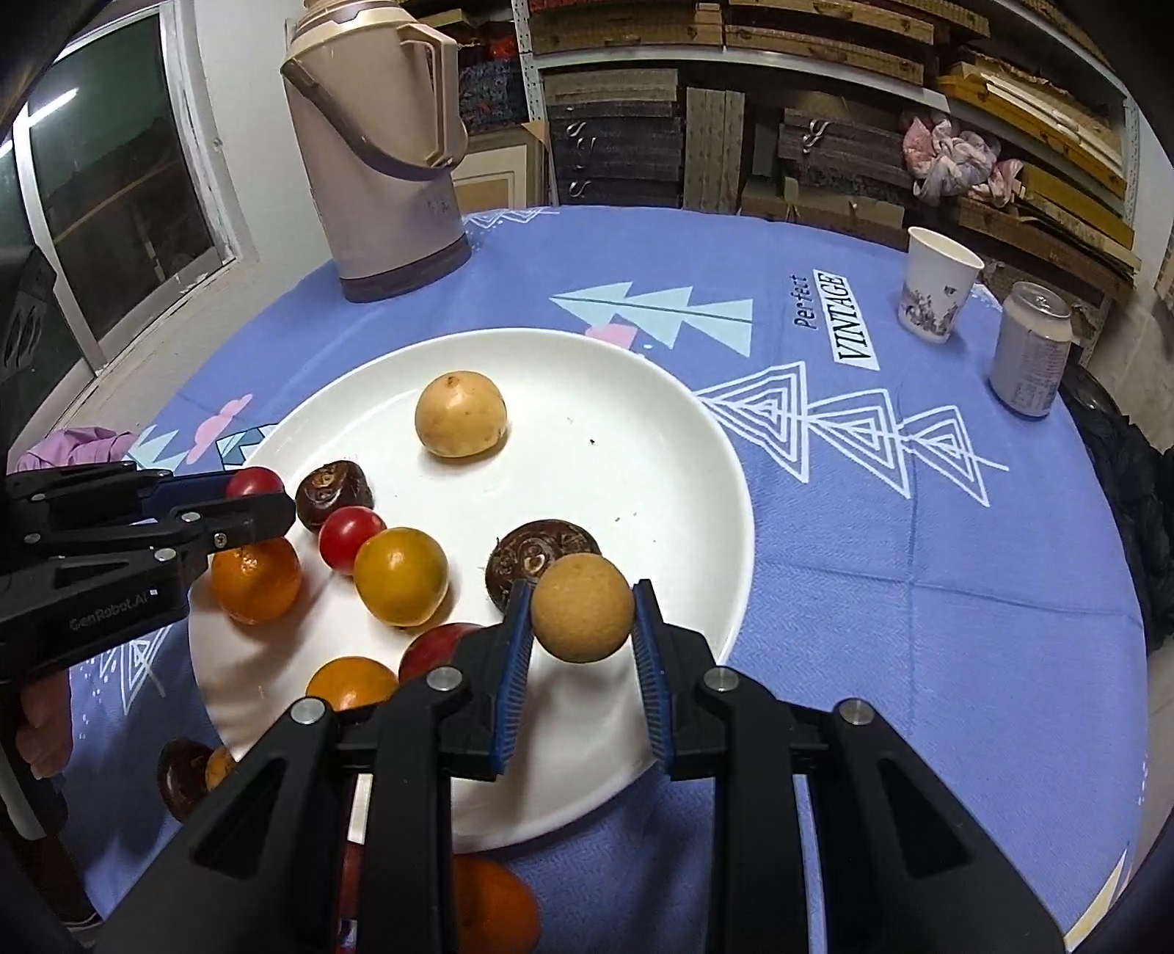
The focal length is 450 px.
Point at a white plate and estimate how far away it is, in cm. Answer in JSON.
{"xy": [613, 448], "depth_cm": 21.8}
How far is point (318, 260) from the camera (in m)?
1.209
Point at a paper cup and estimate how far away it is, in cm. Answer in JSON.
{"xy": [939, 269], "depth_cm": 23.5}
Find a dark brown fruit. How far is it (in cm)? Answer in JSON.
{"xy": [523, 555], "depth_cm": 15.8}
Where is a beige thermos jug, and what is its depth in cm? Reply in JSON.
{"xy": [397, 120], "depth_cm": 29.3}
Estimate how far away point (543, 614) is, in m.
0.105
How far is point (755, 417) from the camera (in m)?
0.238
